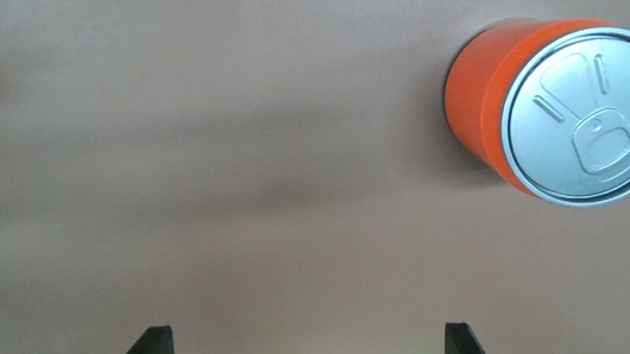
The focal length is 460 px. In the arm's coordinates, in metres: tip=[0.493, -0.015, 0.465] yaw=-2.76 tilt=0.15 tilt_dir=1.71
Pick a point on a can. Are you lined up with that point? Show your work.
Can: at (569, 114)
Going straight down, the gripper lands at: (341, 116)
Offset right in the picture ≈ 0.210 m
Offset up in the picture ≈ 0.034 m
Picture right, in the arm's axes = (cos(yaw), sin(yaw)) = (cos(-2.76), sin(-2.76)) = (-0.928, -0.372)
Picture up, in the arm's axes = (-sin(yaw), cos(yaw)) = (0.372, -0.928)
Move = offset right × picture right + offset up × picture up = 0.210 × (-0.928, -0.372) + 0.034 × (0.372, -0.928) = (-0.182, -0.110) m
Target = tip + move = (0.493, -0.015) + (-0.182, -0.110) = (0.311, -0.125) m
Length of the move = √((-0.182)² + (-0.110)²) = 0.213 m
Lined up (within 0.02 m)? 0.213 ≥ 0.02, so no
